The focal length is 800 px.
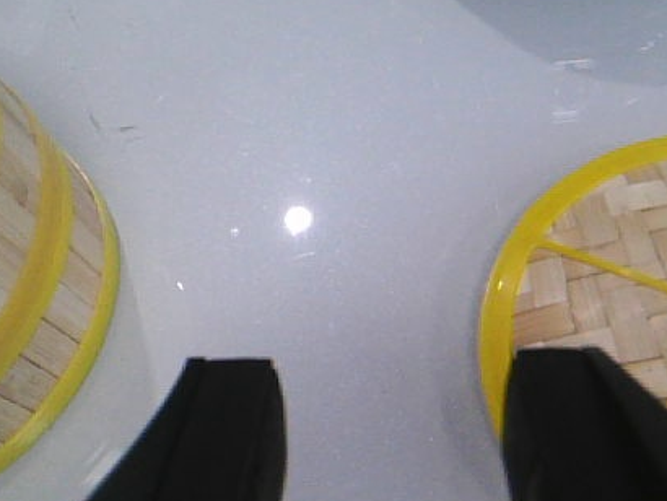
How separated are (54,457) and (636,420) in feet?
1.143

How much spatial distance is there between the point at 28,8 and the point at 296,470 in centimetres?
35.5

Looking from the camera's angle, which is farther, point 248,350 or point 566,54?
point 566,54

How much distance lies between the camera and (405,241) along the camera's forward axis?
0.405 m

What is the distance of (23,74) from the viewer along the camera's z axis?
1.648ft

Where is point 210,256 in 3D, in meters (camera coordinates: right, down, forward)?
(-0.064, 0.003, 0.421)

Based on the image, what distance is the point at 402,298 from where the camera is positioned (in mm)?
391

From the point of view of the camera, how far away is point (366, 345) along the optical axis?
38.4cm

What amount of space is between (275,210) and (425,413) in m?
0.134

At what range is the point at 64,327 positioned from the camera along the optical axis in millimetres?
379

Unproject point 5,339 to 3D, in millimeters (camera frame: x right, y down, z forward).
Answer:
(-136, 36, 346)

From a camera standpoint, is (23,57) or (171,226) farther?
(23,57)

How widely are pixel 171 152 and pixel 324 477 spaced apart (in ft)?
0.660

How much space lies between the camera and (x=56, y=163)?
387 millimetres

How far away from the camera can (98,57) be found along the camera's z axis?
49.8cm

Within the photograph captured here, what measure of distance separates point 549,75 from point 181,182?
21.2 cm

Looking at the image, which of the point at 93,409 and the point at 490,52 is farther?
the point at 490,52

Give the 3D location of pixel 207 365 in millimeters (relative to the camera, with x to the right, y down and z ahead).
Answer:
(-17, 15, 111)

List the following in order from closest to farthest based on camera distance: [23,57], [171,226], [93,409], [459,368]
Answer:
[459,368]
[93,409]
[171,226]
[23,57]

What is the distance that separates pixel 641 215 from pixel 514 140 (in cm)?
8.6

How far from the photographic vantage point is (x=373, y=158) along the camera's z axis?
43.0 cm

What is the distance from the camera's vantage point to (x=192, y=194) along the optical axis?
440 mm

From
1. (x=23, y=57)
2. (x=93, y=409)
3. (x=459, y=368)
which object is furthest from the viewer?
(x=23, y=57)
